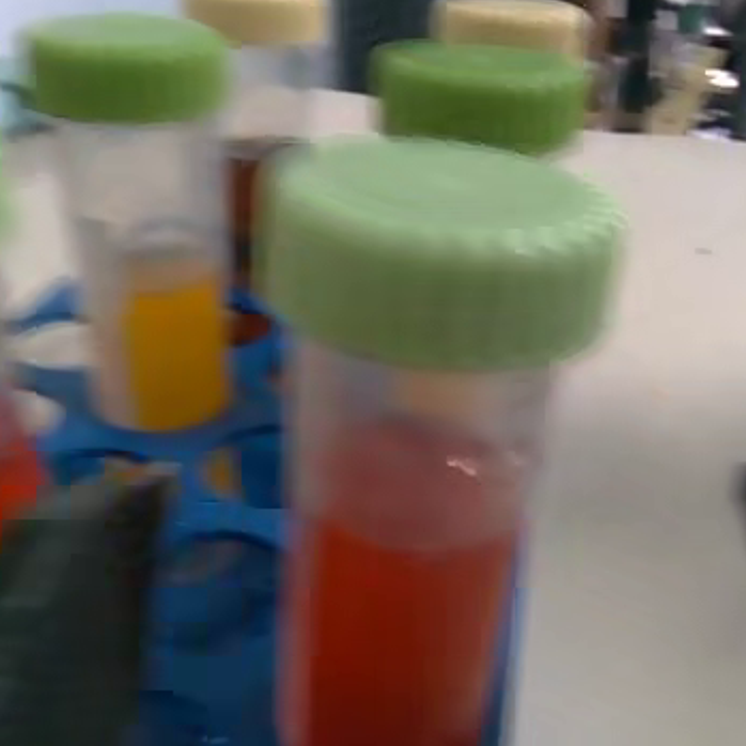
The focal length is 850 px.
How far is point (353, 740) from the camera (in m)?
0.105
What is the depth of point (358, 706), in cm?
10.3
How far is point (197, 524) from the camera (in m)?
0.150
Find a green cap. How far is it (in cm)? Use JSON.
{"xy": [424, 255], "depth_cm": 6.7}
